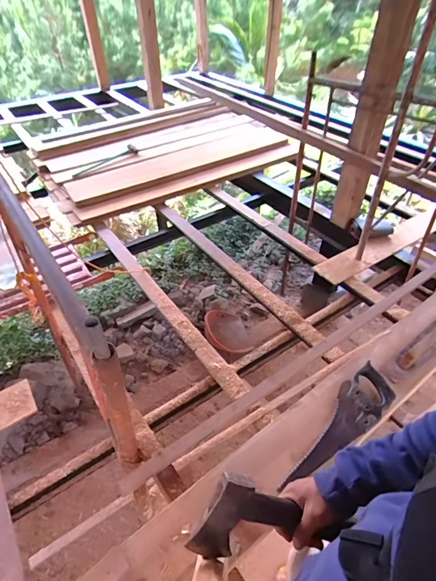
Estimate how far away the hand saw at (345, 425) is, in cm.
78.2
